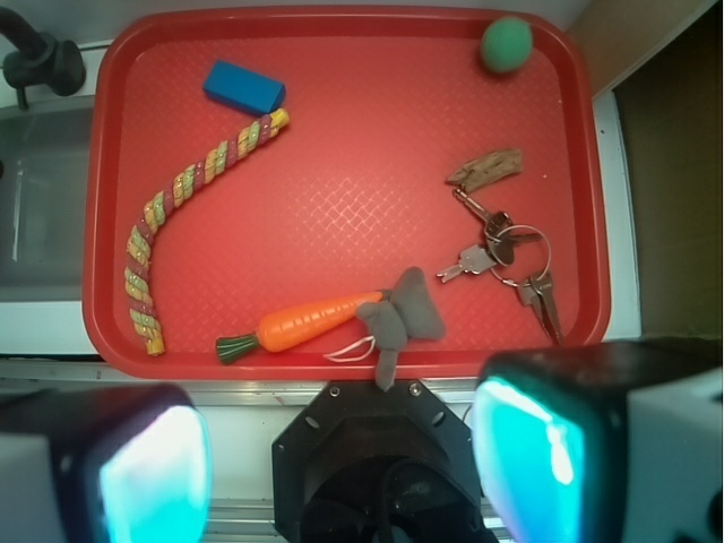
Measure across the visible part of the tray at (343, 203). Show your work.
Physical size ≈ 42.6 cm
Edges: (88, 194), (601, 194)
Apparent size = 601 - 88 = 513 px
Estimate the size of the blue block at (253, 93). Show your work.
Physical size ≈ 6.8 cm
Edges: (208, 76), (281, 104)
Apparent size = sqrt((281 - 208)^2 + (104 - 76)^2) = 78 px
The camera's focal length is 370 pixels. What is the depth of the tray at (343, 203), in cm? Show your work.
Distance = focal length * physical size / apparent size = 370 * 42.6 / 513 = 30.7 cm
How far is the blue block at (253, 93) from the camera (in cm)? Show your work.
Distance = focal length * physical size / apparent size = 370 * 6.8 / 78 = 32.3 cm
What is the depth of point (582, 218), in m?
0.31
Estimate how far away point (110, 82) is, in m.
0.31
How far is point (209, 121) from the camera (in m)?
0.32
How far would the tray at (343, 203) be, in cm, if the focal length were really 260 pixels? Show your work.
Distance = focal length * physical size / apparent size = 260 * 42.6 / 513 = 21.6 cm
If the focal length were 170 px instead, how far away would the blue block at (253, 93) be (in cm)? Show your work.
Distance = focal length * physical size / apparent size = 170 * 6.8 / 78 = 14.8 cm
